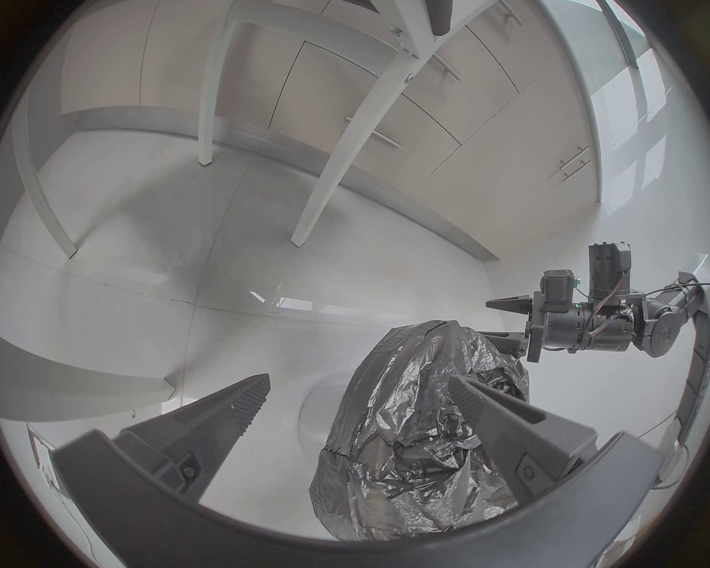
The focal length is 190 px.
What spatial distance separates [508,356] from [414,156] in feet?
1.691

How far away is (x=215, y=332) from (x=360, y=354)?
27.7 cm

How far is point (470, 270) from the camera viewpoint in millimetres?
901

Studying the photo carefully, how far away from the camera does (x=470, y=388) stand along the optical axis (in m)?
0.074

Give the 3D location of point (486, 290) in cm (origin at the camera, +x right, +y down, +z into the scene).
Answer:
(71.9, 3.3, 92.9)

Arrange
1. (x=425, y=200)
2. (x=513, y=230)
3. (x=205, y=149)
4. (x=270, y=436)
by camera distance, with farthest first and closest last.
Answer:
(x=513, y=230) > (x=425, y=200) > (x=205, y=149) > (x=270, y=436)

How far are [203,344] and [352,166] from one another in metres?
0.588

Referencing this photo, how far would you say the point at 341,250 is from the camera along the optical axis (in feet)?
1.559

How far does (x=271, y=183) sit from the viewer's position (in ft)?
1.459

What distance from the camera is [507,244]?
32.39 inches

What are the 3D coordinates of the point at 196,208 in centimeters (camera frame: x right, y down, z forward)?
(-33.6, -16.0, 31.3)

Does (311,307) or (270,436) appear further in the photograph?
(311,307)

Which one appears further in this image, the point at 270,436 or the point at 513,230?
the point at 513,230

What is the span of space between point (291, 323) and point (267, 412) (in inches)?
6.31

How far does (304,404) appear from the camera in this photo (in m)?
0.286

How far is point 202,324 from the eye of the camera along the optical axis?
255 mm

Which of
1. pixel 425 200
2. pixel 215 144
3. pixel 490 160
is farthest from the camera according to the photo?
pixel 425 200

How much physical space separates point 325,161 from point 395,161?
208 millimetres

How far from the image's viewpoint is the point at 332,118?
0.356m

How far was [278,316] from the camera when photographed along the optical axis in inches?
12.95

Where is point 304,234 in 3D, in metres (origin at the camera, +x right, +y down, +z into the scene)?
(-0.105, -0.101, 0.375)

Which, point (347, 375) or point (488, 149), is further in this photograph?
point (488, 149)

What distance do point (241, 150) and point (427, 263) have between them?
0.713 metres
